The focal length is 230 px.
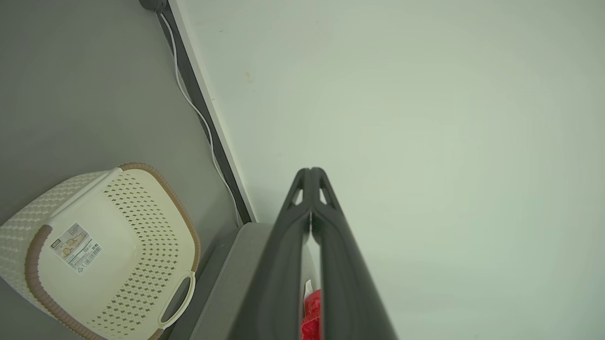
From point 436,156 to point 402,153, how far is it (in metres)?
0.085

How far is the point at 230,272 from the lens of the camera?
1.890 ft

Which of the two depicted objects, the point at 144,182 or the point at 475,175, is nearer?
the point at 144,182

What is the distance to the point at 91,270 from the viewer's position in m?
0.402

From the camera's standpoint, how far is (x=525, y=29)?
1.367 ft

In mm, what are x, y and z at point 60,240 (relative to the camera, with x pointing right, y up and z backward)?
(-402, -126, -360)

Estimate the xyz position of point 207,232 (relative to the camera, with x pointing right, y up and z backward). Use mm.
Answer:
(-296, -215, -717)

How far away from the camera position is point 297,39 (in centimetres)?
51.7

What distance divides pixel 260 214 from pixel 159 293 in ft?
1.643

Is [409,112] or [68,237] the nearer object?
[68,237]

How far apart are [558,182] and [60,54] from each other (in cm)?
110.7

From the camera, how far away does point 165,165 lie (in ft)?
1.904

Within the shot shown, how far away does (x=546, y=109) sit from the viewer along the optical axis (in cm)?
49.1

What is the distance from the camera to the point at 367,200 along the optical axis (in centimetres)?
71.2

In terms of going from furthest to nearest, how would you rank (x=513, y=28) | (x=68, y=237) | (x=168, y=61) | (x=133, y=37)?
(x=168, y=61), (x=133, y=37), (x=513, y=28), (x=68, y=237)

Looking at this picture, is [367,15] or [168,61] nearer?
[367,15]

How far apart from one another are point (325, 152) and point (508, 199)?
507 millimetres

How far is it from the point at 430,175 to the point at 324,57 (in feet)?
1.430

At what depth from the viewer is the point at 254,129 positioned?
27.30 inches

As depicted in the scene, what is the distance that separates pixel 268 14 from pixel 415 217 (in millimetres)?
680

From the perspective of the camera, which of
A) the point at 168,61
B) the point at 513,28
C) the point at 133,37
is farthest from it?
the point at 168,61

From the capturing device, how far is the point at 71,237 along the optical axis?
1.237 feet

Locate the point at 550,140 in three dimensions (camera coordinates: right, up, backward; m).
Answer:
(0.587, 0.056, -0.514)
